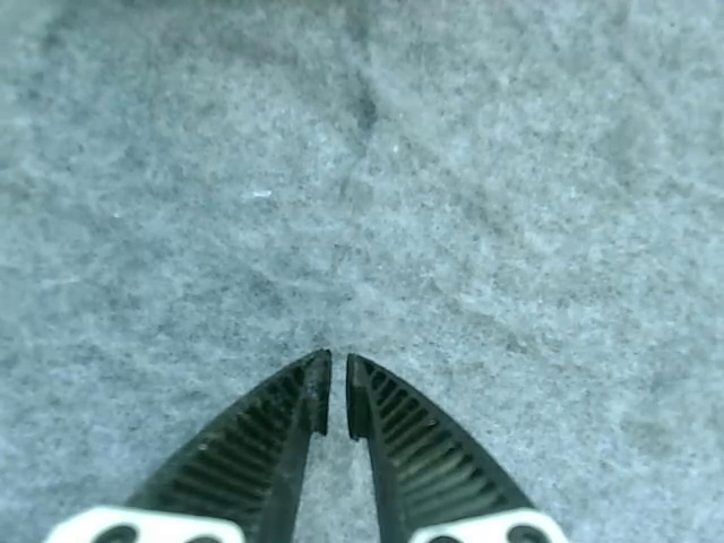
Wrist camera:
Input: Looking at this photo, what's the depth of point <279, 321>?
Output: Around 13.1 cm
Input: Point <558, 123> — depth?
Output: Around 14.4 cm
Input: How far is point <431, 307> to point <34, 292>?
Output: Around 9.9 cm
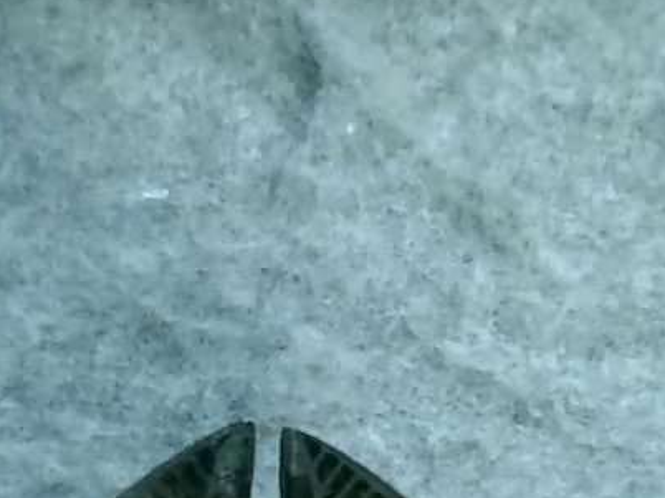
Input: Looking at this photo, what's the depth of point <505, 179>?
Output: Around 14.2 cm
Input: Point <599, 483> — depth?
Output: Around 13.5 cm
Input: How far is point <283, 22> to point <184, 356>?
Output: Around 6.5 cm
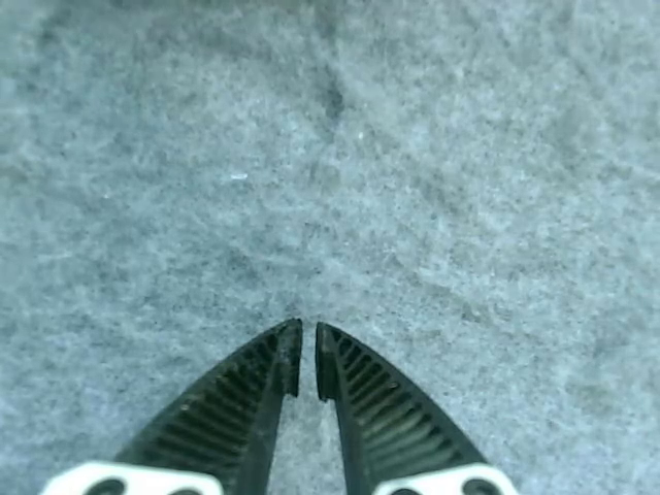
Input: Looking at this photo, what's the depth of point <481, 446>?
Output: Around 13.4 cm
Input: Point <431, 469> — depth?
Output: Around 7.9 cm
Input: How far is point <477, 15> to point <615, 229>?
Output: Around 7.9 cm
